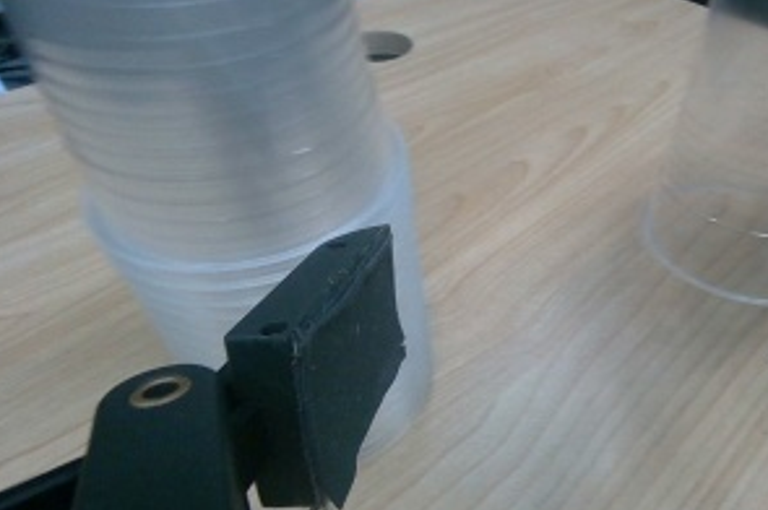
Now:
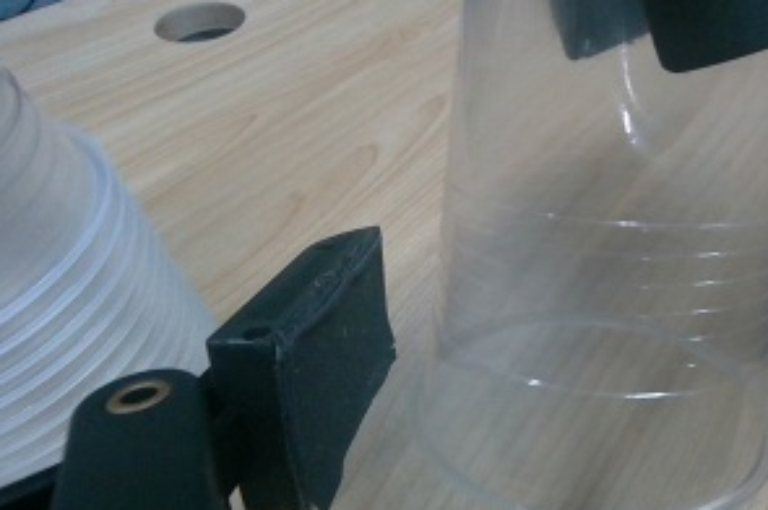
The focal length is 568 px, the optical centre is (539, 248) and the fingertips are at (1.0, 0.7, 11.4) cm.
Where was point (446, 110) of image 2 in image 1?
[588, 138]
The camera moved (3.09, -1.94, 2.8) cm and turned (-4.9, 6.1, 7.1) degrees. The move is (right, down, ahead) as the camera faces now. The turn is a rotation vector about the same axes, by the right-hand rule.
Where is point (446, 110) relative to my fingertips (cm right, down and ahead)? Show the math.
In image 1: (588, 138)
Lens distortion: small
Corrected for the turn = (588, 138) rotated by (4.9, -6.1, -7.1) degrees = (511, 85)
Parallax in x = 511 − 446 = 65 px
Pixels from centre = 511 − 539 = -28 px
Depth = (focal length × move right − pixels from centre × move ahead) ÷ parallax = (568 × 3.09 − (-28) × 2.8) ÷ 65 = (1755.12 − (-78.4)) ÷ 65 = 1833.52 ÷ 65 = 28.2 cm
Right of the camera = (x − centre x) × depth ÷ focal length = (446 − 539) × 28.2 ÷ 568 = -4.6 cm
Down from the camera = (y − centre y) × depth ÷ focal length = (110 − 248) × 28.2 ÷ 568 = -6.9 cm
Offset = (right, down, depth) − fingertips = (-4.6, -6.9, 28.2) − (1.0, 0.7, 11.4) = (-5.6, -7.6, 16.8) cm
Would closing now pinch that exact spot? no
